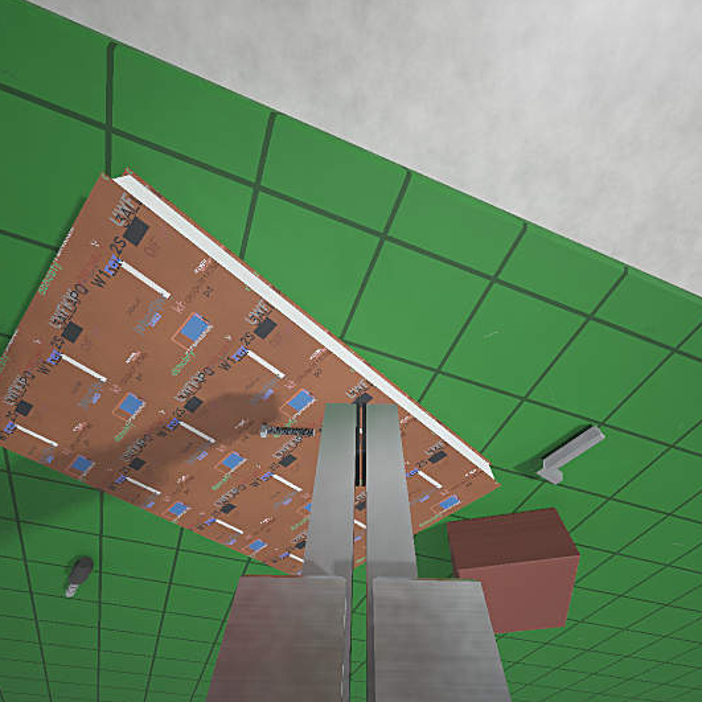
Please report the distance between the lens and the spot at pixel (320, 157). (in inches) Roughly is fine. Around 5 inches.
The book at (195, 384) is how far from the camera, in inches? Roughly is fine. Around 7 inches.
Need depth of the bolt at (284, 431) from the camera. (in inches) Roughly is fine. Around 7 inches.
How far off is the box at (517, 566) from whoever took this picture, in inches? Roughly is fine. Around 9 inches.
Where along the depth axis is the hex key at (566, 452), counting from the camera, in inches? Roughly is fine. Around 8 inches.
What's the depth to the plug at (78, 574), in inches? Roughly is fine. Around 10 inches.
the depth at the spot at pixel (487, 315), in inches? Roughly is fine. Around 7 inches.
